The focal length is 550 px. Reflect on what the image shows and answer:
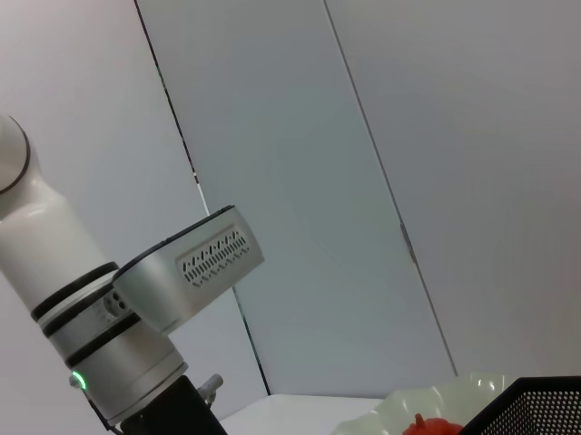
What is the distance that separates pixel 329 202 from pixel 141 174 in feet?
1.188

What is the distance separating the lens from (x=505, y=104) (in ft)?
1.708

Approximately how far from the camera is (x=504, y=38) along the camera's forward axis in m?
0.507

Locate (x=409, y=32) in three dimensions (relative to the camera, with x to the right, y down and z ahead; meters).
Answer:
(0.119, -0.196, 0.580)

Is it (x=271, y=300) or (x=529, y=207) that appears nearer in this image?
(x=529, y=207)

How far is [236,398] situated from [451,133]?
59.0cm

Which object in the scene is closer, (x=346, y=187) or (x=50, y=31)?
(x=346, y=187)

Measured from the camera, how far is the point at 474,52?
0.531 meters

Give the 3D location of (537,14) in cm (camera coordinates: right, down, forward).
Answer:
(20.9, -17.7, 48.0)

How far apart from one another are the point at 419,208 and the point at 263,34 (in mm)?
329

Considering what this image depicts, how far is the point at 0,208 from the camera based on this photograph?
35.6 centimetres

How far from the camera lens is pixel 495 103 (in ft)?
1.730

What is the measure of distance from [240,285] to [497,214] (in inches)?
19.99

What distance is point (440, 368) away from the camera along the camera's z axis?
65.7 cm

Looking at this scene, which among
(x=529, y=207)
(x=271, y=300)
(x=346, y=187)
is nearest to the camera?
(x=529, y=207)

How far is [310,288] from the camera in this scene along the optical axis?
806 millimetres

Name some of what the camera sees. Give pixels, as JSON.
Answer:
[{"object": "plate", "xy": [436, 412]}]

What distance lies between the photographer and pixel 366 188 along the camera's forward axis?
675 mm
